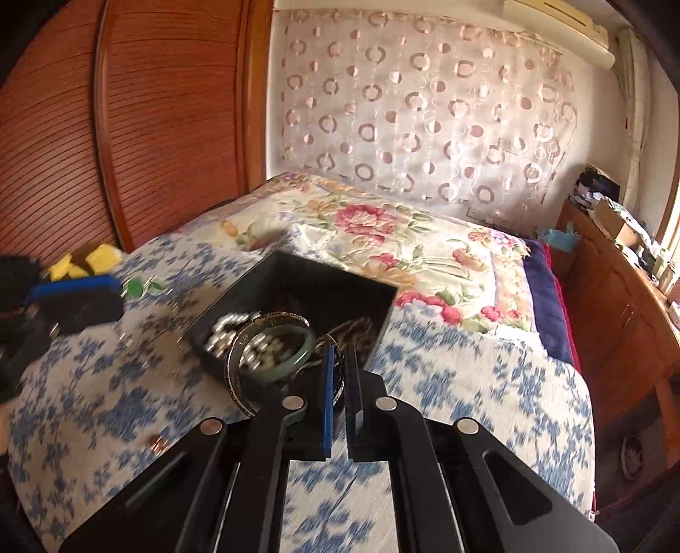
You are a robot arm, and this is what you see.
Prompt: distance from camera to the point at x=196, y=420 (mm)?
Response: 169 mm

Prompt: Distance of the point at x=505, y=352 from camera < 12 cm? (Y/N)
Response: N

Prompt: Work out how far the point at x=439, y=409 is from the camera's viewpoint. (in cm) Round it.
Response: 19 cm

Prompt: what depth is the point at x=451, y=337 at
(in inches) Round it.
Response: 10 in

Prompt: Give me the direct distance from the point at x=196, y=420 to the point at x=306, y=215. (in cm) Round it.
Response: 102 cm

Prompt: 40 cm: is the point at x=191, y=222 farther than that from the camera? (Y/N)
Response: Y

